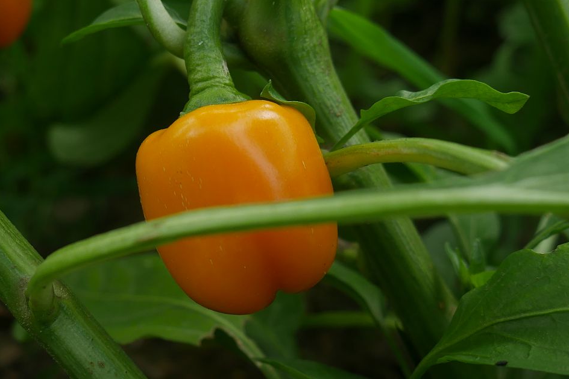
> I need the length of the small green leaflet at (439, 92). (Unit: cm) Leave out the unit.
3.8
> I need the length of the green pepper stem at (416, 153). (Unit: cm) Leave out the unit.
3.4
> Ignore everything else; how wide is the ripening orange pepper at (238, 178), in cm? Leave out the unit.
3.9
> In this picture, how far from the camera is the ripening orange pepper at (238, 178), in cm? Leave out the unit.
18.3
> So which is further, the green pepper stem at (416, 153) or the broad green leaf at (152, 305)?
broad green leaf
